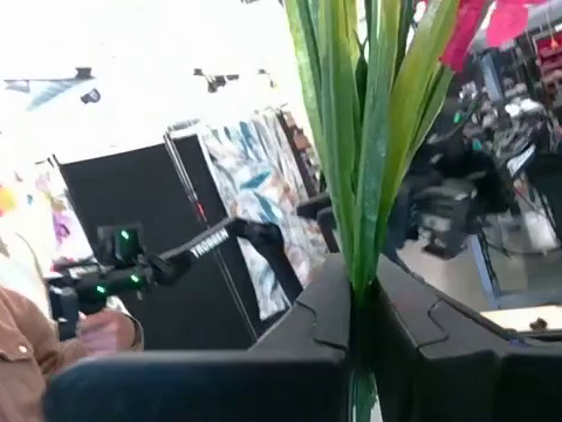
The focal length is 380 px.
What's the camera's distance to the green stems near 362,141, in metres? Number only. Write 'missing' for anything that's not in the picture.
0.08
